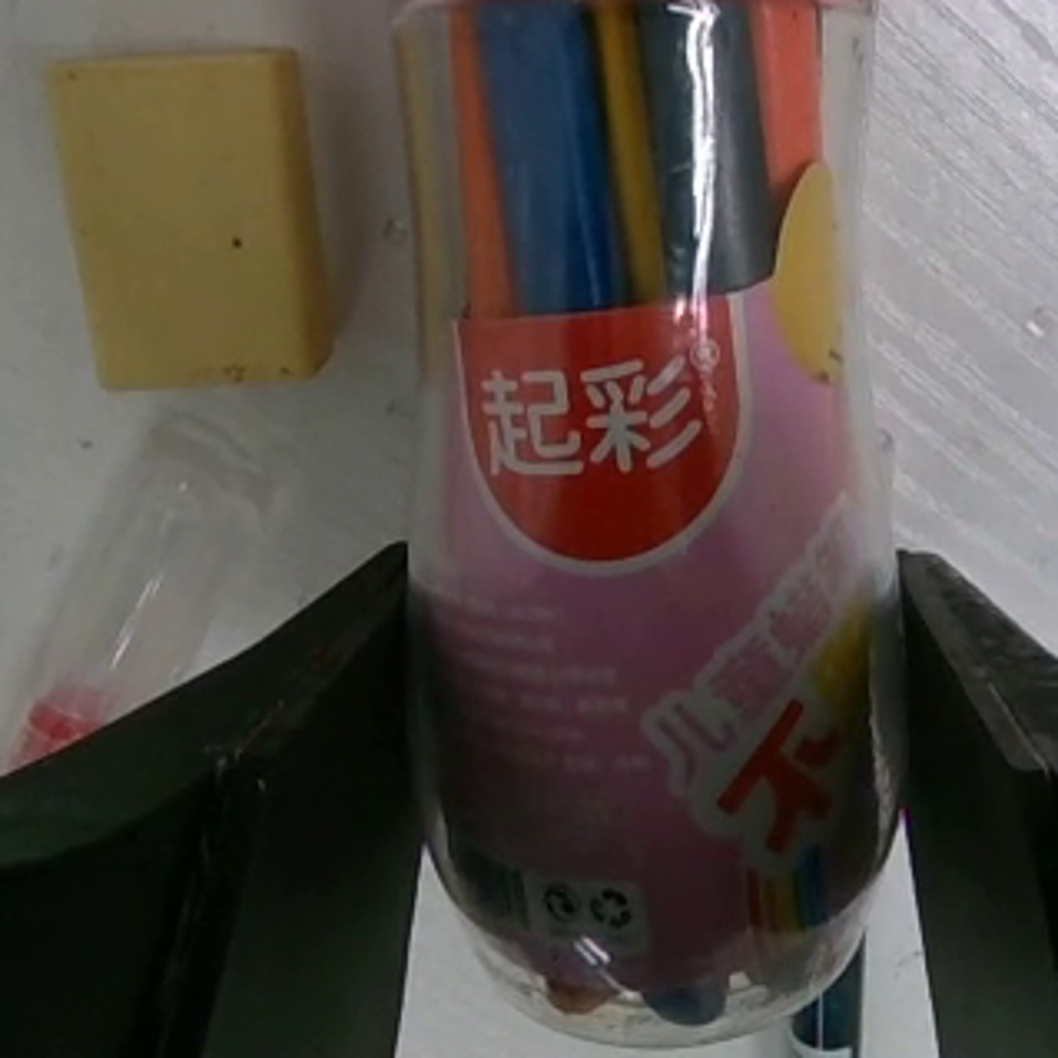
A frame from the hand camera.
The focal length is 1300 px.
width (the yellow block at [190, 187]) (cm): 2
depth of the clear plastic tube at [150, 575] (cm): 15
